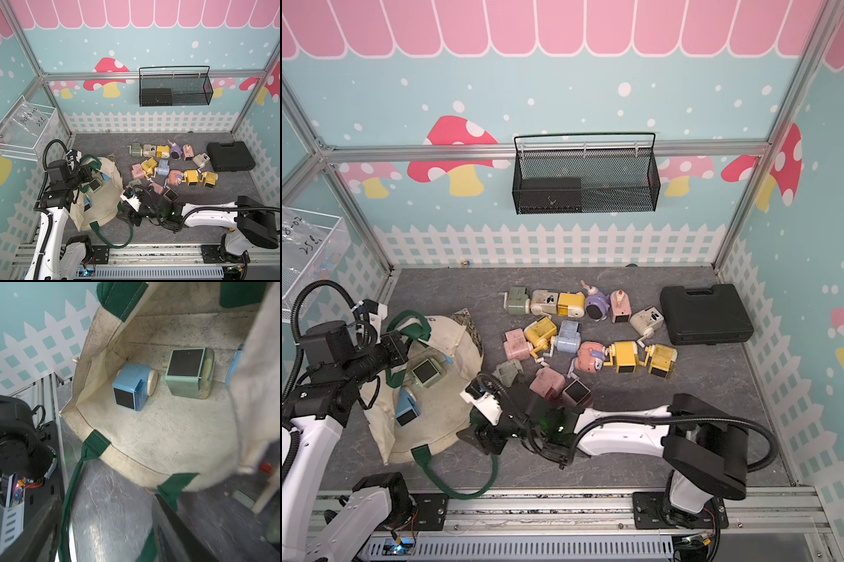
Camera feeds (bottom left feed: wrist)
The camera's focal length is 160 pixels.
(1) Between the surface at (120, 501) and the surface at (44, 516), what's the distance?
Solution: 21.3 cm
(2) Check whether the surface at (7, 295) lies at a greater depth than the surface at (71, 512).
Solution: yes
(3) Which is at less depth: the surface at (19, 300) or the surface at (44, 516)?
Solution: the surface at (44, 516)
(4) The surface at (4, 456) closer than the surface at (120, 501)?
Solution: yes
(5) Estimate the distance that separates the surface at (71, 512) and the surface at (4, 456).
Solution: 14.4 cm
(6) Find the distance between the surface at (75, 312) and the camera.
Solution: 46.4 cm
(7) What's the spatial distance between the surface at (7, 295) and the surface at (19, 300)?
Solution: 3.1 cm
